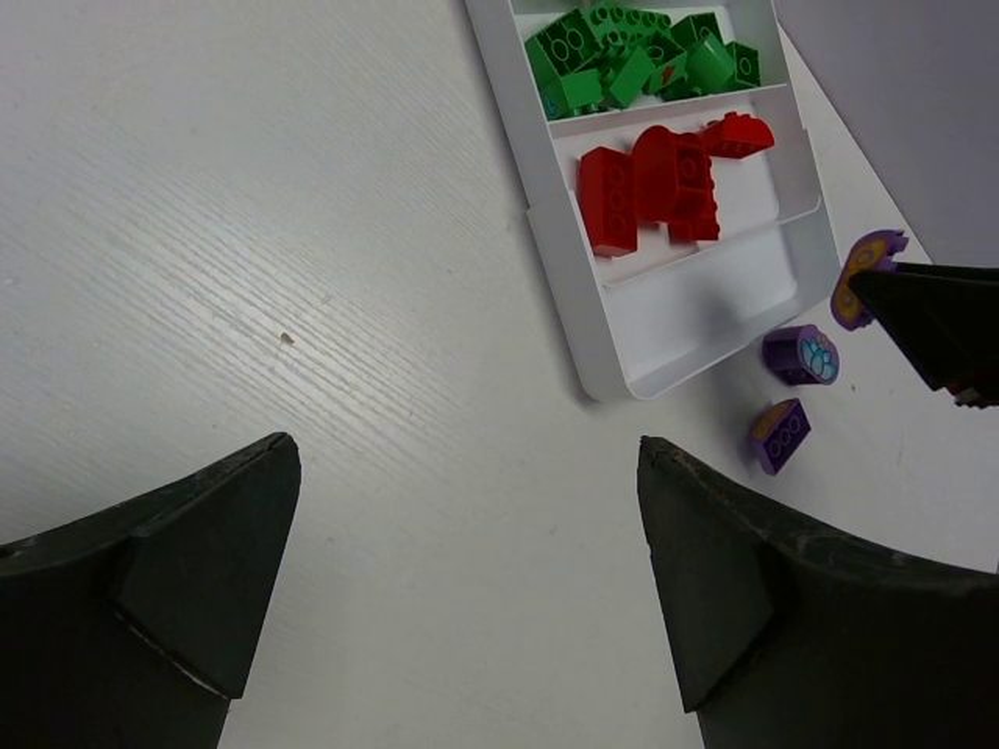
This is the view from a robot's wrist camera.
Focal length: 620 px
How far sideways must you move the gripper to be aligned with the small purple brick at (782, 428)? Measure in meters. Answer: Roughly 0.237 m to the right.
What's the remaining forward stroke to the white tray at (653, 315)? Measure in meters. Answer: It's 0.233 m.
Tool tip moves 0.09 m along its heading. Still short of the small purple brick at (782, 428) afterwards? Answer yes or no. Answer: yes
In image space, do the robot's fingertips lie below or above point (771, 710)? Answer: The robot's fingertips appear above point (771, 710) in the 2D image.
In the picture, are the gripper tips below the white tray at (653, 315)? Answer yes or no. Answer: Yes.
